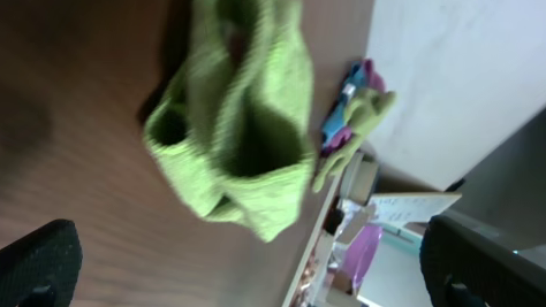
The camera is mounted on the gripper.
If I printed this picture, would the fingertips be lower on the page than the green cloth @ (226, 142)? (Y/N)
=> Y
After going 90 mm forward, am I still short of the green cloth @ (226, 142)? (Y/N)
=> N
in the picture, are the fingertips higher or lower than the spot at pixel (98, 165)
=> lower
